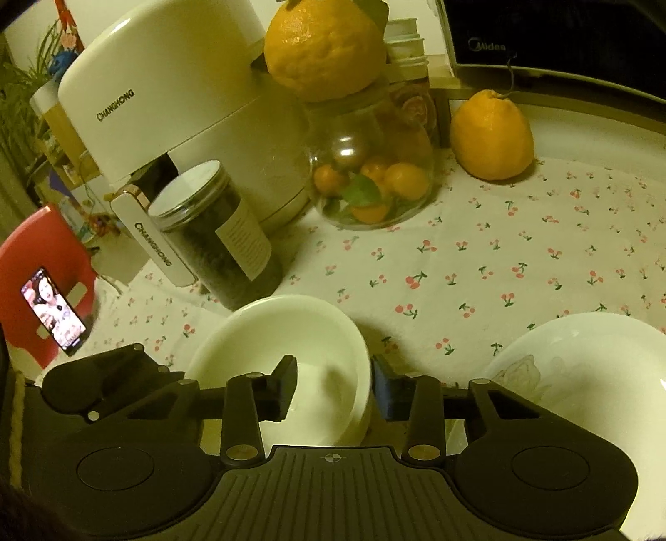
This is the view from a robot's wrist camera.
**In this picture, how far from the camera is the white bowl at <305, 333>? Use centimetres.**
about 17.5 centimetres

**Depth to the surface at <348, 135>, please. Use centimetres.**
about 25.8 centimetres

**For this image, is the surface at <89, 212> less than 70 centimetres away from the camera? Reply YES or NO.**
NO

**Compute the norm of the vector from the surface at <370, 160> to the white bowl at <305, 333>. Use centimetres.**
about 18.7 centimetres

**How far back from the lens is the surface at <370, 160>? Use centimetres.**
about 27.9 centimetres

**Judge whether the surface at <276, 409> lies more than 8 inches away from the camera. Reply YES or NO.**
NO

